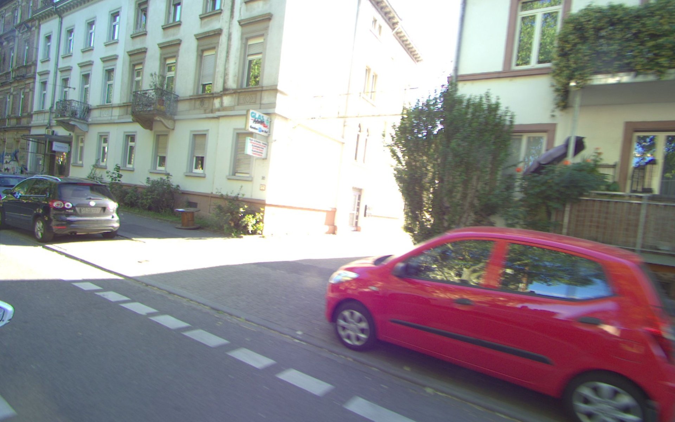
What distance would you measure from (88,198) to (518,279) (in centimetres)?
982

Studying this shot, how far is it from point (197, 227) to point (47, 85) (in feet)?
67.0

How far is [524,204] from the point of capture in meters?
8.60

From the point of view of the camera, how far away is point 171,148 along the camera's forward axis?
16.6 meters

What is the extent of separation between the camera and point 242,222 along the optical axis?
39.9ft

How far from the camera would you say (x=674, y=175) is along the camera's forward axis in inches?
307

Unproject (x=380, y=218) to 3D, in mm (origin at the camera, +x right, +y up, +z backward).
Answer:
(2611, 130, -21970)

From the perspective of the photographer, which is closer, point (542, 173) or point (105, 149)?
point (542, 173)

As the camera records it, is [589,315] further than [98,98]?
No

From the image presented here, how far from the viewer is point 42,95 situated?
24856mm

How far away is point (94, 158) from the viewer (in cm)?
2057

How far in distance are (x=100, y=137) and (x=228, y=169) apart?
11615mm

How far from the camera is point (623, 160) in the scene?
773 cm

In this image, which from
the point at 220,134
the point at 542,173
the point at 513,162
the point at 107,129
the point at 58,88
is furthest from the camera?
the point at 58,88

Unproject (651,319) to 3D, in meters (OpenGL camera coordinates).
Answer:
(2.41, -0.74, -2.67)

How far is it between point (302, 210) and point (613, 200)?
10.7 metres

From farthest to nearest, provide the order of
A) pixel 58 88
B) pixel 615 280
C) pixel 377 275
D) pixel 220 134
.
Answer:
pixel 58 88
pixel 220 134
pixel 377 275
pixel 615 280

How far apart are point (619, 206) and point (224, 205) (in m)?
12.7

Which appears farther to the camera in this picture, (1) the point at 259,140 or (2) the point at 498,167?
(1) the point at 259,140

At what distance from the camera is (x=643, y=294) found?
2733 mm

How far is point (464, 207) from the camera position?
28.7 ft

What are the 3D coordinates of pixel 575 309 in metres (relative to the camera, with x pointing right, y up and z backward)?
(1.98, -0.72, -2.90)

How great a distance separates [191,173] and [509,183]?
1307 centimetres
